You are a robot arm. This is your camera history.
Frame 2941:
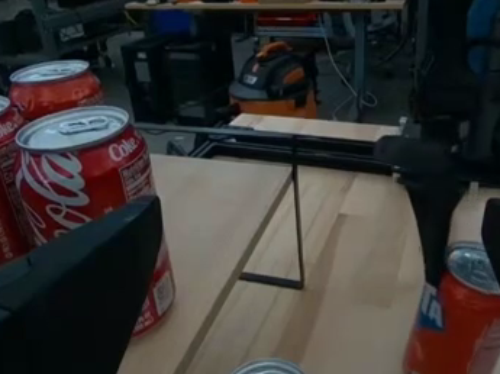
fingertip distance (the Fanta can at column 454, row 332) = 28.3 centimetres
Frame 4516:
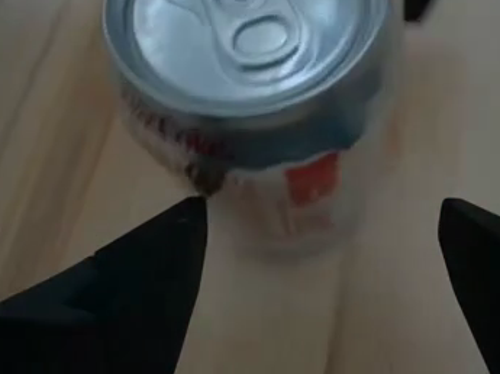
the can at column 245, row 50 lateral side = left
